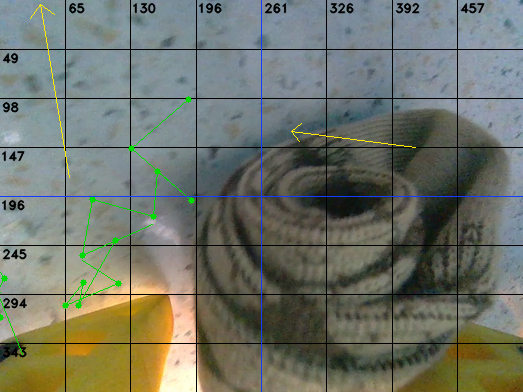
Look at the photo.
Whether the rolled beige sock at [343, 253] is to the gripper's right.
Yes.
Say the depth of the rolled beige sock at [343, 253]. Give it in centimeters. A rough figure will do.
5 cm.
